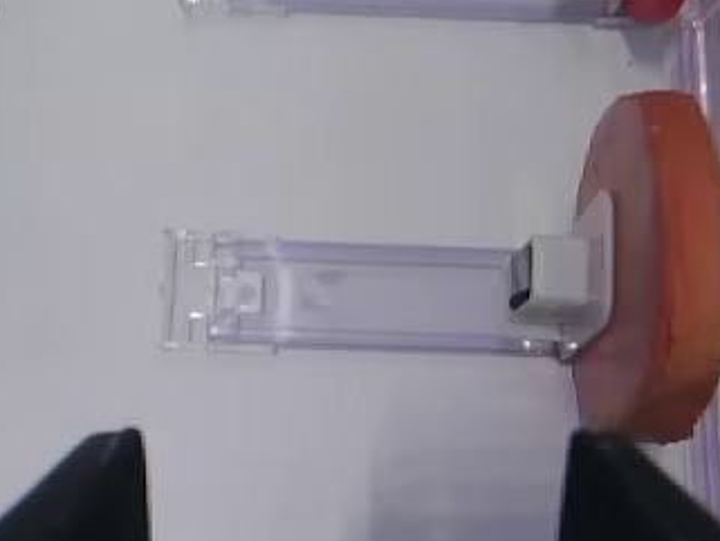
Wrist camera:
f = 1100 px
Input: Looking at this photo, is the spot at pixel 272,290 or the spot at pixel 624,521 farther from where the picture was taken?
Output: the spot at pixel 272,290
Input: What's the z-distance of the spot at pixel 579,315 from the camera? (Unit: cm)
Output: 31.4 centimeters
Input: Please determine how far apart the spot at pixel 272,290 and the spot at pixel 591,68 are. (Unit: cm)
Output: 13.1 centimeters
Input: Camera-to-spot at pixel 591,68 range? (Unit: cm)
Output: 37.0 centimeters
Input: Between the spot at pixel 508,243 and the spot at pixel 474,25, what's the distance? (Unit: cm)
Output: 7.7 centimeters
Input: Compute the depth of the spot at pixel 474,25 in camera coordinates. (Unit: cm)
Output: 37.1 centimeters
